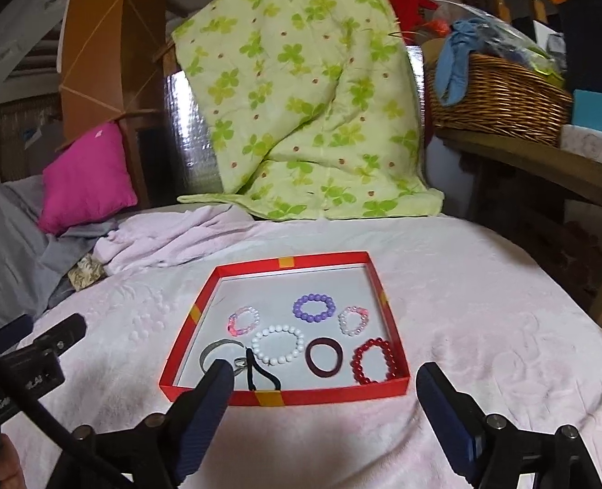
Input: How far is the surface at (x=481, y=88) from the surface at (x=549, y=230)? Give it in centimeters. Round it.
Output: 44
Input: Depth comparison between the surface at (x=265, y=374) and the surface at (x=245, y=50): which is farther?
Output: surface at (x=245, y=50)
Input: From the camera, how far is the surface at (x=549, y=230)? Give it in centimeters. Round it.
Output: 57
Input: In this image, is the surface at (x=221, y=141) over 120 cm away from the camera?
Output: no
